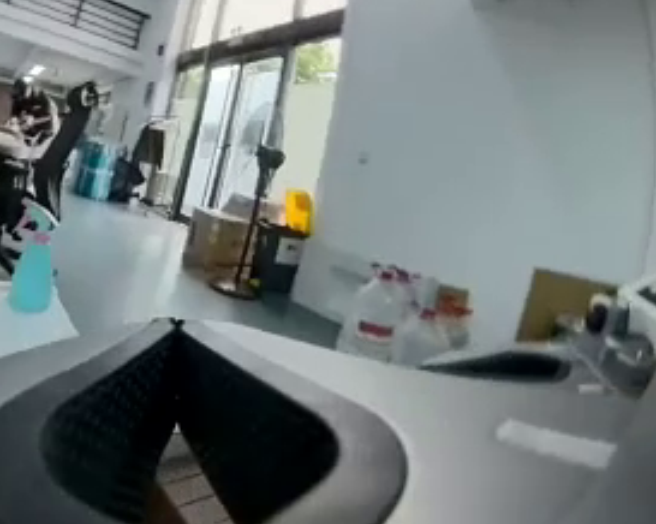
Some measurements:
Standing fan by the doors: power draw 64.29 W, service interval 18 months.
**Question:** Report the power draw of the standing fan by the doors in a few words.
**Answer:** 64.29 W

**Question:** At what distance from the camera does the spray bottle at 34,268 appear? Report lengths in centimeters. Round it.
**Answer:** 51cm

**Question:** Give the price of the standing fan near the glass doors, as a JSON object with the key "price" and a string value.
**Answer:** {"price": "can't tell from the photo"}

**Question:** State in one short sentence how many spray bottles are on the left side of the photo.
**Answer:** There is one spray bottle.

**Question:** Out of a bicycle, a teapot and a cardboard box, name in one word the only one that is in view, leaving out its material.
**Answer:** Box

